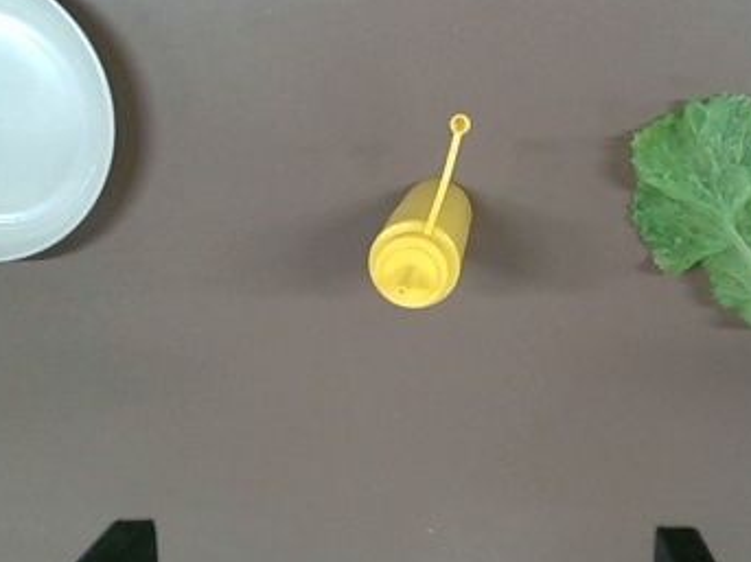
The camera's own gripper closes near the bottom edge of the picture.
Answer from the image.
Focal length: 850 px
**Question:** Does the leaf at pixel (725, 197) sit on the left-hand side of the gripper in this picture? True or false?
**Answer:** false

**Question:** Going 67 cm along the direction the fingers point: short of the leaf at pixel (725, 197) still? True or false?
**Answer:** false

